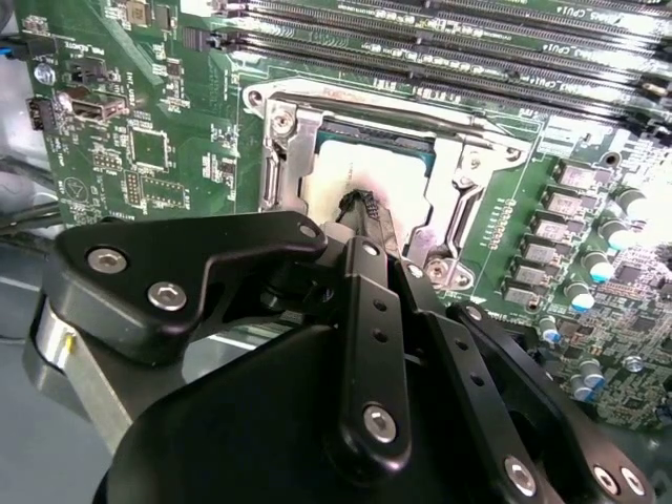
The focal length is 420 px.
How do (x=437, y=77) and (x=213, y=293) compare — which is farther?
(x=437, y=77)

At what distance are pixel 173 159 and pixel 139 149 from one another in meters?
0.016

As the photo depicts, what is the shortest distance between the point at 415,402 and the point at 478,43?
110 mm

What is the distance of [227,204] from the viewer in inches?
7.12

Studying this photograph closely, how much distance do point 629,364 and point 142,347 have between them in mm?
198

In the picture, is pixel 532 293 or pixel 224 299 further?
pixel 532 293

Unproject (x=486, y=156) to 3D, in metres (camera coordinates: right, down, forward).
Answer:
(0.053, -0.032, 0.145)

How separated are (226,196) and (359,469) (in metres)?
0.140

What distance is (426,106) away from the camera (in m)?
0.143

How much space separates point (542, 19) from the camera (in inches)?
4.83

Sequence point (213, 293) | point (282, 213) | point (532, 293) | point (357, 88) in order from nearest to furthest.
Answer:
point (213, 293)
point (282, 213)
point (357, 88)
point (532, 293)

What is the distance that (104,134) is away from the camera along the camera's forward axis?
0.575 ft

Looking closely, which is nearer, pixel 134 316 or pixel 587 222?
pixel 134 316

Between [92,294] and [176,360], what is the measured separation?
1.9 cm

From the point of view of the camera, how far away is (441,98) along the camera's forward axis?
14.0 centimetres

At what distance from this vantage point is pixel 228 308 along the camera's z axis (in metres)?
0.105

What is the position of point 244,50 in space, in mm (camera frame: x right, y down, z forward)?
(-32, -69, 144)

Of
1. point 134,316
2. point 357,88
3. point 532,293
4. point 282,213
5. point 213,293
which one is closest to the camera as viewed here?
point 134,316

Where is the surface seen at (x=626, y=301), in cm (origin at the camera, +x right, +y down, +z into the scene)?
(11.9, 2.2, 16.7)

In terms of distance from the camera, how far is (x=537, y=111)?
0.136 meters

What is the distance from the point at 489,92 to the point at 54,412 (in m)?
0.207

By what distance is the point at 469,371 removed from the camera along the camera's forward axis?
88 mm

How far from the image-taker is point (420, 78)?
138 millimetres
